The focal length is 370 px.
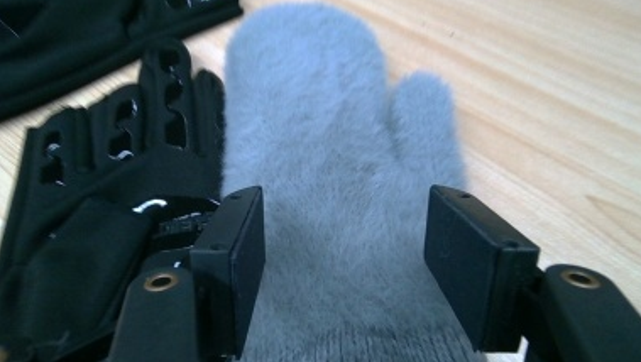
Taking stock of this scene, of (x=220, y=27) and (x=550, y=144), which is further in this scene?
(x=220, y=27)

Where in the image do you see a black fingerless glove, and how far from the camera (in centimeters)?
[100,230], 14.2 centimeters

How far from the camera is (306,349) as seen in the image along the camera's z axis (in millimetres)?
93

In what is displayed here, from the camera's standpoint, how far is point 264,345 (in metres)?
0.095

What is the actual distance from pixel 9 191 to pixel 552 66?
0.928 ft

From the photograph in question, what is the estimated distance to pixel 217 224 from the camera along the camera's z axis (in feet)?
0.256

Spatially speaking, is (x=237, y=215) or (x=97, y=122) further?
(x=97, y=122)

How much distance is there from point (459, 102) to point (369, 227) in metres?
0.106

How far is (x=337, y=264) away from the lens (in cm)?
10.9

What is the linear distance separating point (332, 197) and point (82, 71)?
6.49 inches

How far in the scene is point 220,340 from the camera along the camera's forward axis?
0.068 metres

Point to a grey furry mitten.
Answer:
(337, 146)

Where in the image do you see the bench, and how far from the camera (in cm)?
(567, 87), 19.4 cm

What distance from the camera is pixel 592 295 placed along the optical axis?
61 millimetres

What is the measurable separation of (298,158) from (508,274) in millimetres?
89

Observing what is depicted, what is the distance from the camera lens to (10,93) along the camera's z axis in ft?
0.606

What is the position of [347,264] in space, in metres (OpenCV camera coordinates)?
(0.008, 0.025, 0.109)

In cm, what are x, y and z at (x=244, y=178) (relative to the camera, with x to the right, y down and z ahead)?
(-2.9, -0.1, 14.0)

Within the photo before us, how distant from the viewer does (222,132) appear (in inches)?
6.67

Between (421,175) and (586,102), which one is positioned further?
(586,102)
